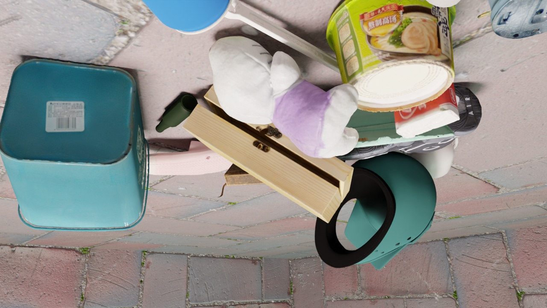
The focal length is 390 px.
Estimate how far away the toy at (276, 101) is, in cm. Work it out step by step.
Opposite edges: (209, 60), (358, 134)
Physical size across the view ≈ 20.9 cm
Apparent size = √((358 − 209)² + (134 − 60)²) = 166 px
Distance = focal length × physical size ÷ apparent size = 390 × 20.9 ÷ 166 = 49.1 cm
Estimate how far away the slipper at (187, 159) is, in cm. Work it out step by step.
Opposite edges: (149, 163), (232, 163)
Physical size across the view ≈ 17.2 cm
Apparent size = 232 − 149 = 83 px
Distance = focal length × physical size ÷ apparent size = 390 × 17.2 ÷ 83 = 80.8 cm
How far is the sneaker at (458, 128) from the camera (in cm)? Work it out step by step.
Opposite edges: (342, 160), (464, 86)
Physical size across the view ≈ 25.1 cm
Apparent size = √((464 − 342)² + (160 − 86)²) = 143 px
Distance = focal length × physical size ÷ apparent size = 390 × 25.1 ÷ 143 = 68.5 cm
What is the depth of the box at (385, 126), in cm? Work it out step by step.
Opposite edges: (356, 144), (454, 133)
Physical size across the view ≈ 14.6 cm
Apparent size = √((454 − 356)² + (144 − 133)²) = 99 px
Distance = focal length × physical size ÷ apparent size = 390 × 14.6 ÷ 99 = 57.5 cm
